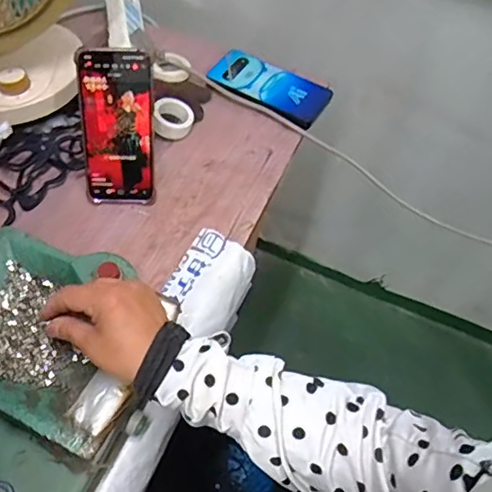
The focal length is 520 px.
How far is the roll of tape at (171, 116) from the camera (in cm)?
65.8
